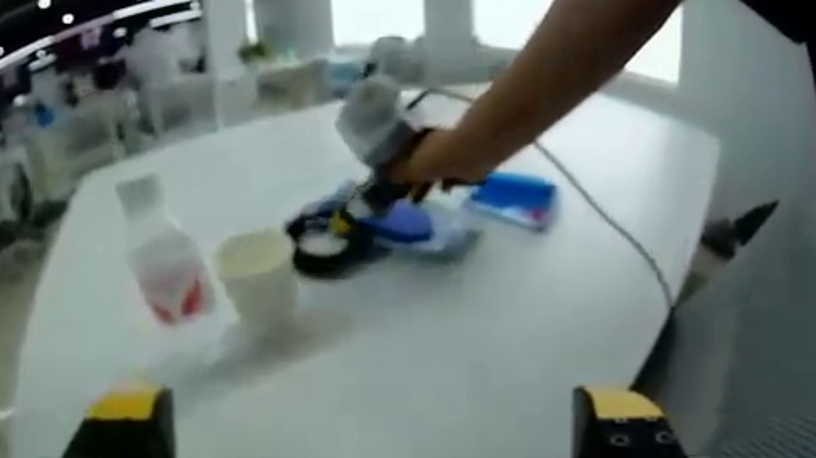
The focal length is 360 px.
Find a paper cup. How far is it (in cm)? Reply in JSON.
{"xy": [255, 261], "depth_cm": 29.3}
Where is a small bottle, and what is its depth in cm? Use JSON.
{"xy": [169, 268], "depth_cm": 22.9}
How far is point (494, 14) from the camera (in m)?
2.354
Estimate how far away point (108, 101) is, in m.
1.760
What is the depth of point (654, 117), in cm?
122.1
